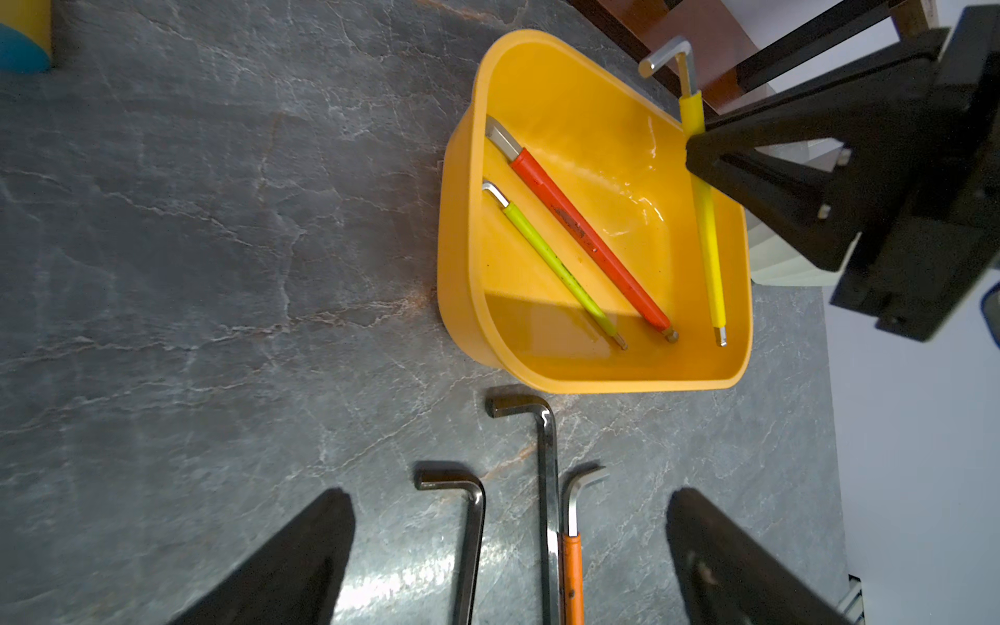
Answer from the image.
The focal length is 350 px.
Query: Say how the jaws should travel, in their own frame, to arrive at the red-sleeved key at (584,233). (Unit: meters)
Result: right: 0.057 m, then up: 0.021 m, then forward: 0.181 m
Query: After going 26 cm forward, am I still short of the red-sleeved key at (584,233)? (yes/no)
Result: no
